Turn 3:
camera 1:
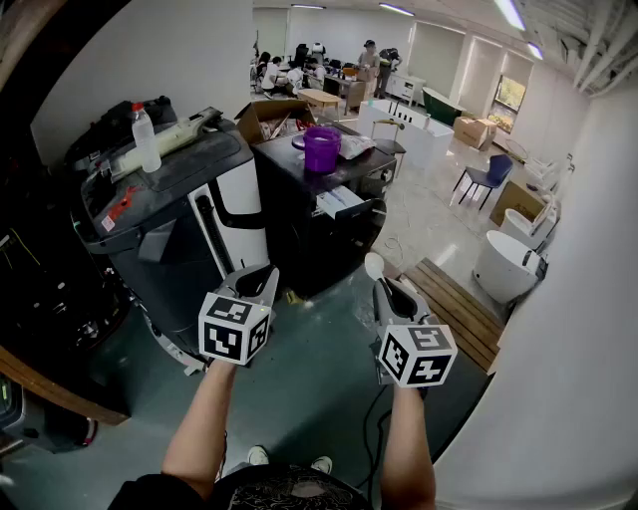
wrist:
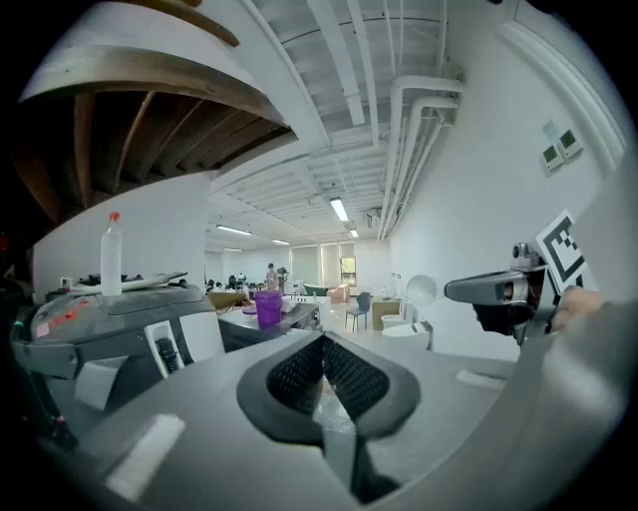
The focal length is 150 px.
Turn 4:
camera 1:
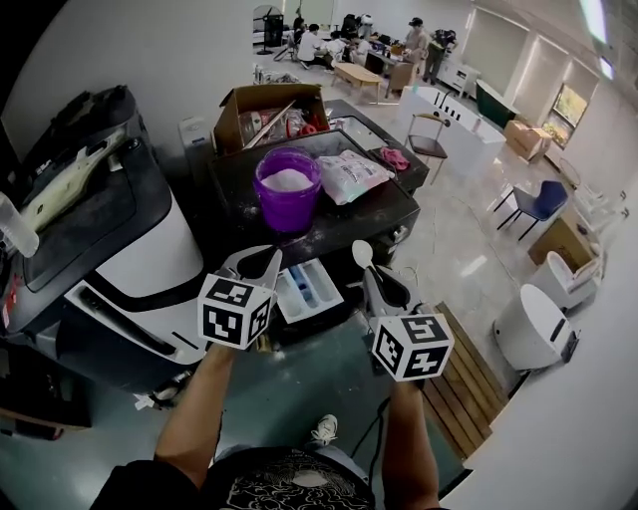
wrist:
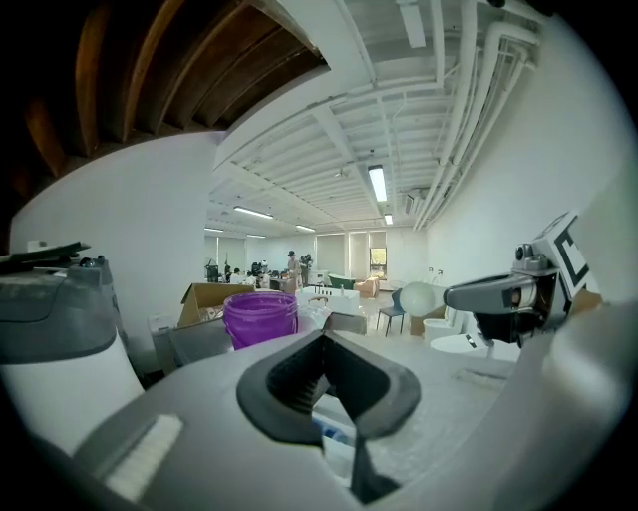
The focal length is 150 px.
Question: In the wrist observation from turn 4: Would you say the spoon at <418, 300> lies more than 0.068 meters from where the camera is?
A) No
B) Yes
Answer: B

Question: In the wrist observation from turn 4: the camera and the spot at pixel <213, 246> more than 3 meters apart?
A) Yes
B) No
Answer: A

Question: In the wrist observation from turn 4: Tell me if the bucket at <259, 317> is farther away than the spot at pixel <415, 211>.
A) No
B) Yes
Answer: A

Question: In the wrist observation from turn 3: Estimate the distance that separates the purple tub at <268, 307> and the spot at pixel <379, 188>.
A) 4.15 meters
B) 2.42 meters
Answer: B

